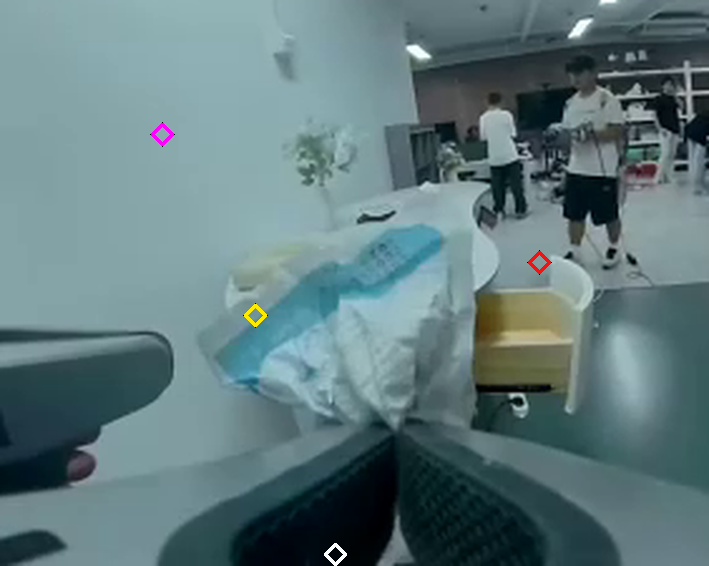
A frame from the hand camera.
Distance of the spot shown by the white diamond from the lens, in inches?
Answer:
3.4 inches.
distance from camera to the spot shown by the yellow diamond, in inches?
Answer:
4.9 inches.
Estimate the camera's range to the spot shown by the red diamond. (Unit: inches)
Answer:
114.6 inches.
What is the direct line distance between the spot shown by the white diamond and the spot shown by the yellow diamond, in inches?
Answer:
2.9 inches.
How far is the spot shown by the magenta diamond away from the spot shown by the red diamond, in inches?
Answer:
115.4 inches.
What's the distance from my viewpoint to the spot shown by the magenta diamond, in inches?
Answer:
27.3 inches.
